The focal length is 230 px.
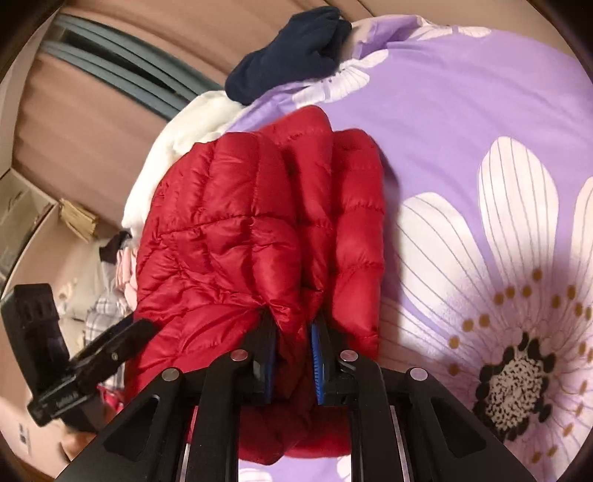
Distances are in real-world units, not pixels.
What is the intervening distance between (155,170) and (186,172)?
566mm

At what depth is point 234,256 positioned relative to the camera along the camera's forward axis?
0.382 ft

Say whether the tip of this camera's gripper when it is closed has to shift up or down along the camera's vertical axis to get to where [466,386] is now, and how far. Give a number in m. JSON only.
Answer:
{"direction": "down", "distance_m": 0.026}

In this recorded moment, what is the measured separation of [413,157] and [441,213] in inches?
2.15

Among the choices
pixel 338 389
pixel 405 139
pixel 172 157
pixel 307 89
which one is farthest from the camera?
pixel 172 157

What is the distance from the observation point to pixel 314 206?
0.131 m

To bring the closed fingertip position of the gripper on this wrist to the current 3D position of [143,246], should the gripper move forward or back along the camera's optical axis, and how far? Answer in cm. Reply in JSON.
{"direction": "forward", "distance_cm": 4.0}

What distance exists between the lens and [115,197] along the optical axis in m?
1.215

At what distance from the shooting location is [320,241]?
126mm

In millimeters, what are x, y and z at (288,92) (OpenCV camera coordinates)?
(-16, -320, 380)

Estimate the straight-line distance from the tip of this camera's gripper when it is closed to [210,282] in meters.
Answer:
0.057

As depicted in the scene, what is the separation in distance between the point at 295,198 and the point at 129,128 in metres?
1.469

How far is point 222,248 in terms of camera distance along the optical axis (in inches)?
4.67

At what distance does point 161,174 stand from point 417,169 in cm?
65.6

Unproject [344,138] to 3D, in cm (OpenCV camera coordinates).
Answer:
(3.9, -9.1, 16.5)

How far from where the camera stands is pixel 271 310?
110 mm

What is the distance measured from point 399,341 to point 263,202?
103 millimetres

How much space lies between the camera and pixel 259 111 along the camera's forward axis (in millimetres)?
416

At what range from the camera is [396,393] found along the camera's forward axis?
0.211ft

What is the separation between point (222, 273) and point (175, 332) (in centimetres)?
5.6

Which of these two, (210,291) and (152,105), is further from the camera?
(152,105)

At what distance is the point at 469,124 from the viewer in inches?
4.22

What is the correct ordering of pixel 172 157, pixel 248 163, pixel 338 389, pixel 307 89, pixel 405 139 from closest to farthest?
pixel 338 389
pixel 248 163
pixel 405 139
pixel 307 89
pixel 172 157

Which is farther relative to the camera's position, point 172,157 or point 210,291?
point 172,157

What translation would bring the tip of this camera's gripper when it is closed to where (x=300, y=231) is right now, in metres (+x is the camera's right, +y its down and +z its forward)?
(0.001, -0.047, 0.001)

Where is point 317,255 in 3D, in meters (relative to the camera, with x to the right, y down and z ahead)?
(0.011, 0.003, 0.124)

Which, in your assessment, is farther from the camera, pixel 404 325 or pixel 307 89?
pixel 307 89
